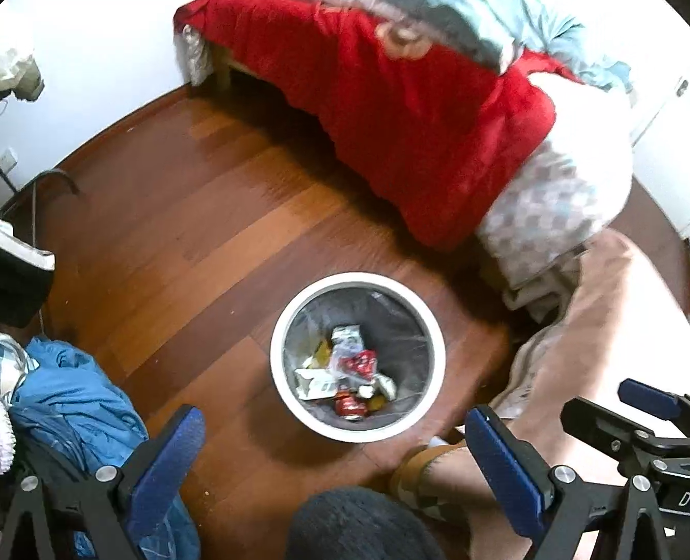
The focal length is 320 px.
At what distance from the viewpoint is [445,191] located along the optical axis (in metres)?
0.638

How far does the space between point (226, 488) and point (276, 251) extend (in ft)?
1.881

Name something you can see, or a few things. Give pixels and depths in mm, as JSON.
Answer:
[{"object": "round white-rimmed waste bin", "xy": [358, 358], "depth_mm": 555}, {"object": "small red can", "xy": [349, 406], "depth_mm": 568}, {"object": "reddish wooden plank floor", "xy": [186, 232], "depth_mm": 789}, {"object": "white printed carton", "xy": [316, 383], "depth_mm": 506}, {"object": "crumpled blue jacket", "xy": [72, 403], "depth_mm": 359}]

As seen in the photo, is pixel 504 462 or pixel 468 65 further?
pixel 468 65

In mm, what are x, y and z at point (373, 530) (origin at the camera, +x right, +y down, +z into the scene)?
(25, 195, 192)

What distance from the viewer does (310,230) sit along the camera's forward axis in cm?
83.5

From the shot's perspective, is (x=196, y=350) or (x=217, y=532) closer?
(x=217, y=532)

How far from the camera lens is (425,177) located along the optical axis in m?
0.671

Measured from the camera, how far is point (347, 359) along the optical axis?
0.560 m

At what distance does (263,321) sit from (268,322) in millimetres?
12

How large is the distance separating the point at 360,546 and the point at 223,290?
25.52 inches

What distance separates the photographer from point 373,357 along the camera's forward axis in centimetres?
56.9

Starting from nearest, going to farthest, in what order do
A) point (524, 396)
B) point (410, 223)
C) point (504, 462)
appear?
point (504, 462), point (524, 396), point (410, 223)

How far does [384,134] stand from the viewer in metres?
0.675

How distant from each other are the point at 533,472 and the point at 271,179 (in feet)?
3.135

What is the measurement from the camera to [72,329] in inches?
24.11

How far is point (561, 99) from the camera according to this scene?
0.604 metres

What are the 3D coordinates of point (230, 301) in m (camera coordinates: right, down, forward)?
(-0.268, 0.048, 0.713)
